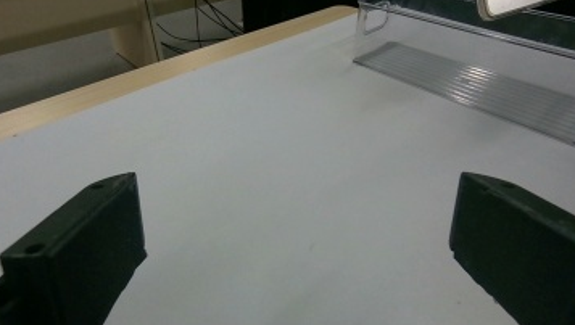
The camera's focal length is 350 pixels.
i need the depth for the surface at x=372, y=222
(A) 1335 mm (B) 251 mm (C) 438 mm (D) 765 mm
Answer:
B
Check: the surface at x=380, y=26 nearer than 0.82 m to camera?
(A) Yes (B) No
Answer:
A
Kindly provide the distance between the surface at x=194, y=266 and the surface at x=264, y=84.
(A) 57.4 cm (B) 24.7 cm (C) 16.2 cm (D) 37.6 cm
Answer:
B
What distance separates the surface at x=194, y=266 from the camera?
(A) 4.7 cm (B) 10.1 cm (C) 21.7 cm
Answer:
C
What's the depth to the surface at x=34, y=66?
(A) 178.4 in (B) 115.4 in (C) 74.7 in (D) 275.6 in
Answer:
C
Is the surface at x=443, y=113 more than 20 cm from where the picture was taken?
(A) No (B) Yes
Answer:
B
